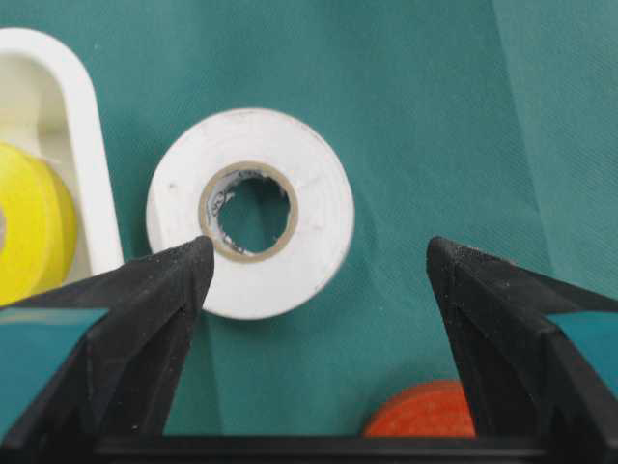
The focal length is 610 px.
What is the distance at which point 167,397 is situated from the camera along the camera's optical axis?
0.14 metres

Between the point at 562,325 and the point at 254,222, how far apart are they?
15.9cm

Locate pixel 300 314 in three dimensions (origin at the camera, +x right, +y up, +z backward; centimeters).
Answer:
(-0.2, -3.6, -24.0)

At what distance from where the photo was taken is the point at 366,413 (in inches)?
9.18

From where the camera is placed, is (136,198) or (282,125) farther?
(136,198)

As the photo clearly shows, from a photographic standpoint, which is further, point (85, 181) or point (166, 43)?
point (166, 43)

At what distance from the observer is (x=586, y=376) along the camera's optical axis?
8.9 cm

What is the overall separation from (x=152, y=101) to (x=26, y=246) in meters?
0.07

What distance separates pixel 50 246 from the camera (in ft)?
0.77

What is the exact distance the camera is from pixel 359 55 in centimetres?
24.7

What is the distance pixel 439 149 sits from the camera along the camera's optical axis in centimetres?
24.0

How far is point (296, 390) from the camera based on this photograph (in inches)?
9.32

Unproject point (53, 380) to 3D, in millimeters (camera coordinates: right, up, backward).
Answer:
(-37, -24, -92)

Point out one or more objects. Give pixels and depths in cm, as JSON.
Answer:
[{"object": "green cloth", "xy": [435, 116], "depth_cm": 24.1}, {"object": "white tape", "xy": [252, 214], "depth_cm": 24.5}]

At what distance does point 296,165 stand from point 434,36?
0.08m

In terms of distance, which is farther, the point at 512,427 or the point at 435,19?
the point at 435,19

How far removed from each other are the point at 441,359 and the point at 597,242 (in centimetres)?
7.1

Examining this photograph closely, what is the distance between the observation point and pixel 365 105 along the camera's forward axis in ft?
0.80
